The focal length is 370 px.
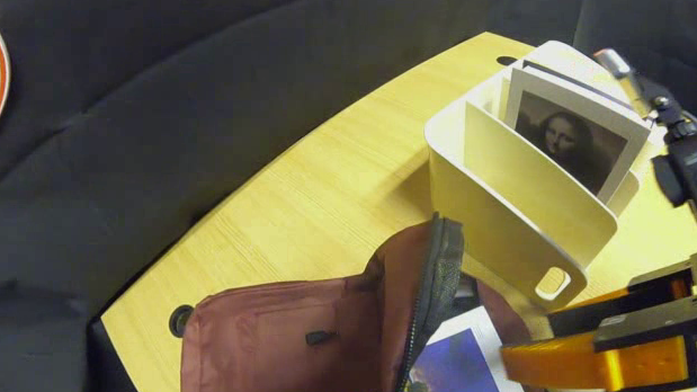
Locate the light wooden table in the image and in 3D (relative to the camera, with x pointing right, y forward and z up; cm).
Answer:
(321, 186), at (-4.5, 59.6, 1.9)

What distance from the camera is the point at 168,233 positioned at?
53.6 cm

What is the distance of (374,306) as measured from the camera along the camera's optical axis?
0.369 metres

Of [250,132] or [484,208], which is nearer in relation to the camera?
[484,208]

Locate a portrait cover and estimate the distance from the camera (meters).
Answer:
(571, 143), 0.360 meters

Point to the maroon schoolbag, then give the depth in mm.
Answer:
(287,355), 339 mm

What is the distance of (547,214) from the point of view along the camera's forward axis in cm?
41.3

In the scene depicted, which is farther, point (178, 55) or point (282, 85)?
point (282, 85)

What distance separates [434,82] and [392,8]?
0.233 metres

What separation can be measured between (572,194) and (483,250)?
0.466 ft

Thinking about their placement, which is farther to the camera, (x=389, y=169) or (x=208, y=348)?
(x=389, y=169)

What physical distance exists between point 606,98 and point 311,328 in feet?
1.378

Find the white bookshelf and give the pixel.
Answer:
(524,208)

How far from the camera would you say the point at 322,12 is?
1.492 feet

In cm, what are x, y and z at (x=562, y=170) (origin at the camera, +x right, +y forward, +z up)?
(23.4, 35.1, 4.2)

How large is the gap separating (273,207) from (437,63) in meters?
0.538

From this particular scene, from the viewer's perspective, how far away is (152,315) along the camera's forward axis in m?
0.496

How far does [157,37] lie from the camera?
32.8cm

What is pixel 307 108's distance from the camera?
23.94 inches

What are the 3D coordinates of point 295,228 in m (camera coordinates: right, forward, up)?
(-0.082, 0.552, -0.055)

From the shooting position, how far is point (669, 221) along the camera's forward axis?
434 mm
